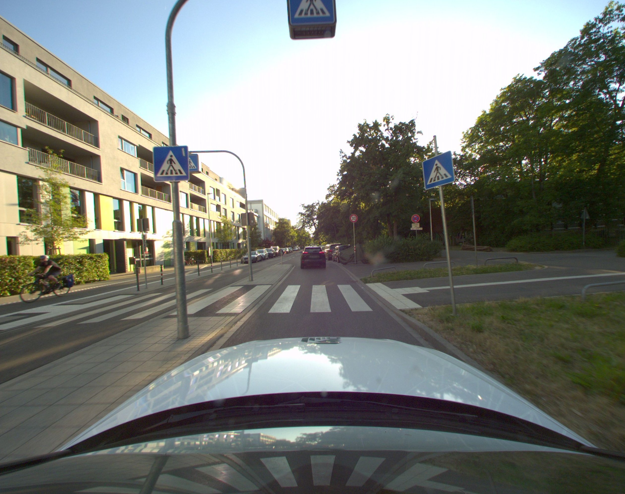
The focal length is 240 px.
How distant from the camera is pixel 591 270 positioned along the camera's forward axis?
8.40 metres

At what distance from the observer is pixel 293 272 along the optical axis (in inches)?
569

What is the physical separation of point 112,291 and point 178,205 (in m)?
23.5

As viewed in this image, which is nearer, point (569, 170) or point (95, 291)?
point (95, 291)

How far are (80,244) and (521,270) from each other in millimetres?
27552

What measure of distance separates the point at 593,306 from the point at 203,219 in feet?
137

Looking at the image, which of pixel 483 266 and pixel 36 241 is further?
pixel 36 241

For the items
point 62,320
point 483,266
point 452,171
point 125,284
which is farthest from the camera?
point 125,284

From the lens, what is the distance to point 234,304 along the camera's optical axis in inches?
258

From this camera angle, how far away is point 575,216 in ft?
58.6

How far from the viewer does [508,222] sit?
77.8ft

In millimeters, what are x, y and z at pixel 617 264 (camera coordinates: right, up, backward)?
(12069, -688, -9229)

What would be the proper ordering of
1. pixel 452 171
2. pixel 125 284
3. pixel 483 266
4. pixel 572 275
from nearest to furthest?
pixel 452 171, pixel 572 275, pixel 483 266, pixel 125 284

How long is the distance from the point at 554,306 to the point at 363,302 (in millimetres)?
3861

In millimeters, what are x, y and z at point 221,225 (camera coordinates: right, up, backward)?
(-14838, 3484, -39696)

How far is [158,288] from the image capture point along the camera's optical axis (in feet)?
37.0

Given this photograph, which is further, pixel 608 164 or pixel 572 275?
pixel 608 164

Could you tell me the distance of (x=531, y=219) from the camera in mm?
17516

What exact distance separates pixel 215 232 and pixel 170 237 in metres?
13.1

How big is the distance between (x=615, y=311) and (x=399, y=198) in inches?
565

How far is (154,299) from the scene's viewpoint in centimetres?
838

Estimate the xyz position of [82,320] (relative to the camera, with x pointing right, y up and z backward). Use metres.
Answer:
(-5.78, -1.83, -6.18)

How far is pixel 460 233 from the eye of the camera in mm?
36612
